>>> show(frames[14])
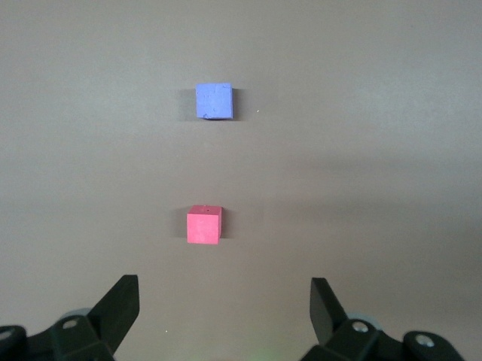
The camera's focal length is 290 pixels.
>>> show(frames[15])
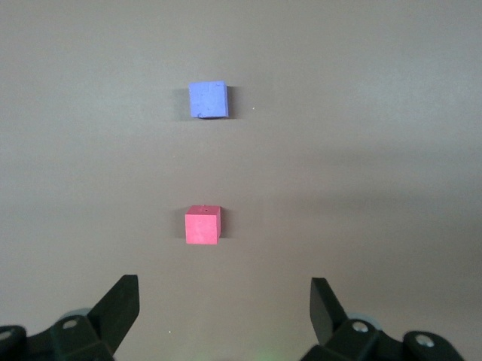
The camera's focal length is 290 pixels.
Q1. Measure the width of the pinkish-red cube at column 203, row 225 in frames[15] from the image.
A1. Around 67 millimeters.

